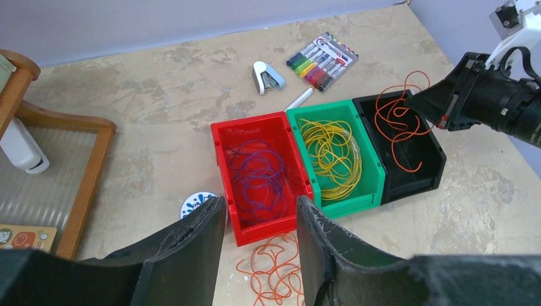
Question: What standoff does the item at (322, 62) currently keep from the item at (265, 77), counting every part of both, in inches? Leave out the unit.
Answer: 1.7

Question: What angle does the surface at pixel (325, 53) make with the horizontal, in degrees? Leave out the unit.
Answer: 2

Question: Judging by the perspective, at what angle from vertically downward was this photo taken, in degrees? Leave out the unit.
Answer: 25

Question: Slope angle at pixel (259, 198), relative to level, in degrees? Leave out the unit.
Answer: 1

